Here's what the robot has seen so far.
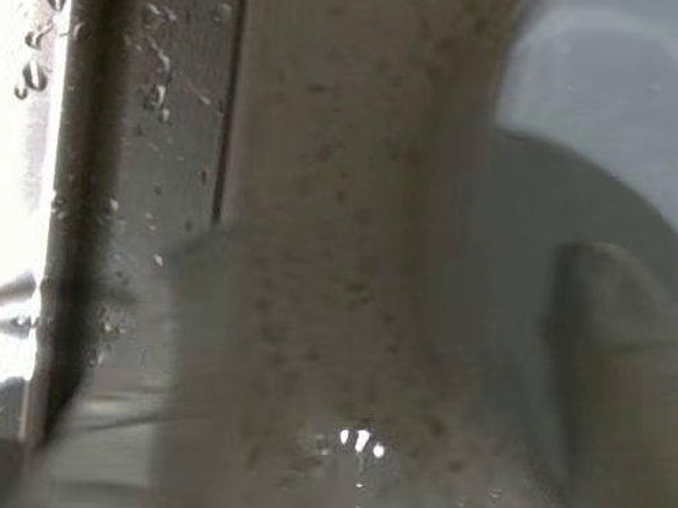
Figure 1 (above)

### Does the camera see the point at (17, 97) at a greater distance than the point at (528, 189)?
Yes.

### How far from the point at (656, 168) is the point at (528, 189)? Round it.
The direct distance between the point at (528, 189) and the point at (656, 168) works out to 3 cm.

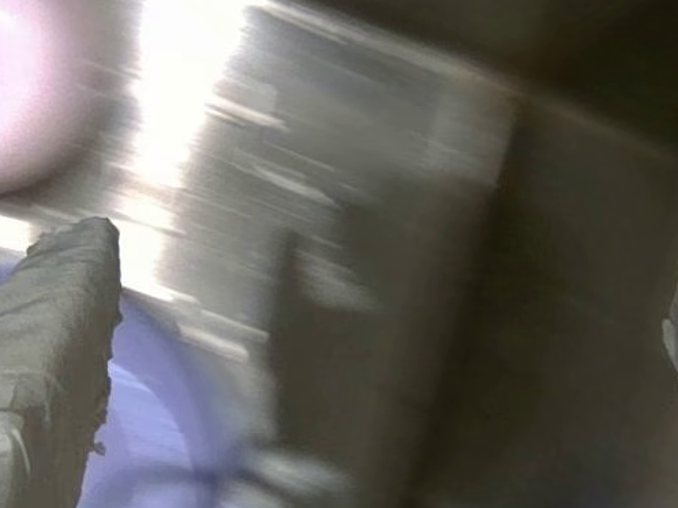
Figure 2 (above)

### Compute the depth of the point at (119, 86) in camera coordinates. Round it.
From the viewpoint of this photo, the point at (119, 86) is 44 cm away.

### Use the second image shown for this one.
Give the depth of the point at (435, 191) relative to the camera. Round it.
The depth of the point at (435, 191) is 44 cm.

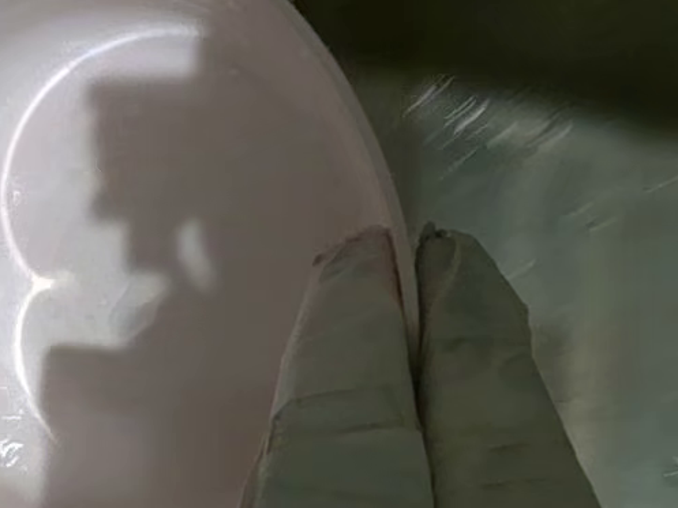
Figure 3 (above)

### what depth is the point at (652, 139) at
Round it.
The range from the camera to the point at (652, 139) is 24 cm.

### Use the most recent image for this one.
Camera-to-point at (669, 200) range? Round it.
The image puts the point at (669, 200) at a depth of 24 cm.

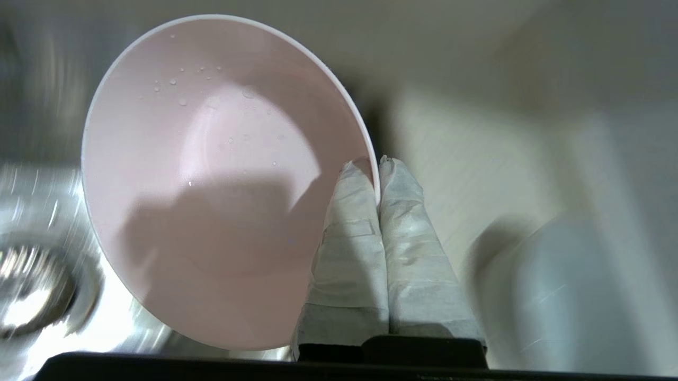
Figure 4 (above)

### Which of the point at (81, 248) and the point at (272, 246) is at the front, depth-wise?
Between the point at (272, 246) and the point at (81, 248), the nearer to the camera turns out to be the point at (272, 246).

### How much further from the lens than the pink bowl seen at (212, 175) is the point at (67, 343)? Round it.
With the pink bowl seen at (212, 175) set to zero depth, the point at (67, 343) sits at 12 cm.

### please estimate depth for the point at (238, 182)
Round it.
Along the camera's viewing axis, the point at (238, 182) is 18 cm out.

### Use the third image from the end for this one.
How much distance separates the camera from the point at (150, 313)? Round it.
Seen from the camera, the point at (150, 313) lies at a depth of 41 cm.

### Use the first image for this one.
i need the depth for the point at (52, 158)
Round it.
From the lens, the point at (52, 158) is about 34 cm away.

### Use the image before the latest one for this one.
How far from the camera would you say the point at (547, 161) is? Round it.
The camera depth at the point at (547, 161) is 24 cm.

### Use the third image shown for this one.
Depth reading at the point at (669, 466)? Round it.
The z-distance from the camera to the point at (669, 466) is 23 cm.

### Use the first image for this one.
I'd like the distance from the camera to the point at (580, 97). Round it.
From the lens, the point at (580, 97) is about 18 cm away.

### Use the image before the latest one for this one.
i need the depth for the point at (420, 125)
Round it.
Measured from the camera, the point at (420, 125) is 23 cm away.

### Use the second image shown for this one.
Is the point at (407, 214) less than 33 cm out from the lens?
No.

